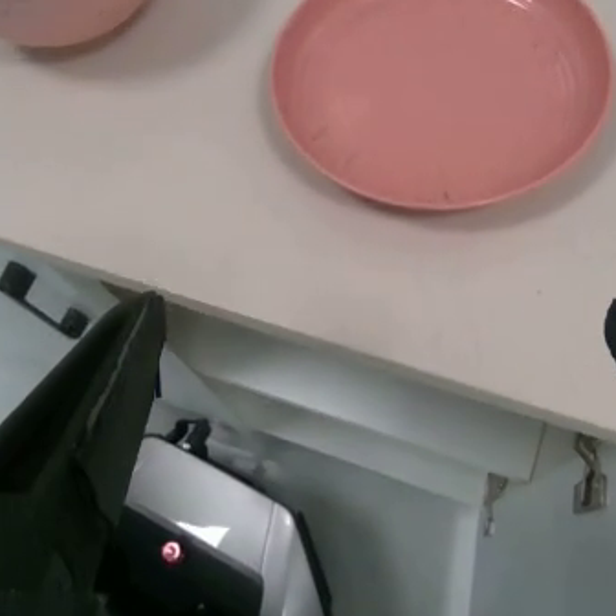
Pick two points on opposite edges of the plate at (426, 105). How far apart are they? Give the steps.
Actual span: about 17.2 cm
Opposite edges: (272, 105), (609, 105)
Span in the image = 609 - 272 = 337 px
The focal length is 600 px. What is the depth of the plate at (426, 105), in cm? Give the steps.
Distance from the camera = focal length * actual span / span in the image = 600 * 17.2 / 337 = 30.6 cm
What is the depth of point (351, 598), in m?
0.960
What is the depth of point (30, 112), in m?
0.347
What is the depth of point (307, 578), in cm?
97.1
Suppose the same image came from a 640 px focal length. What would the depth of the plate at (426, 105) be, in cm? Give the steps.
Distance from the camera = focal length * actual span / span in the image = 640 * 17.2 / 337 = 32.7 cm
